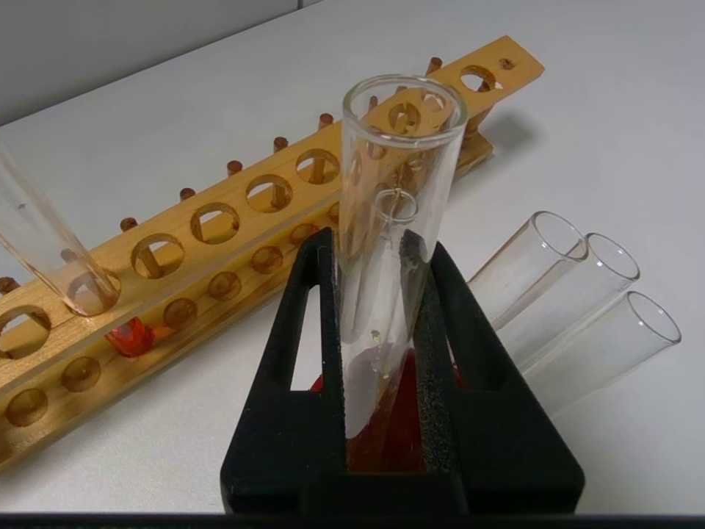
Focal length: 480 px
[INFO] the wooden rack seen at (x=216, y=219) depth: 8.8 inches
[INFO] the spot at (x=554, y=77) depth (from camera): 16.5 inches
[INFO] the spot at (x=178, y=393) camera range: 10.2 inches
[INFO] dist the spot at (x=457, y=250) to the wooden rack seen at (x=216, y=219): 6.7 inches
[INFO] the spot at (x=457, y=250) depth: 12.8 inches
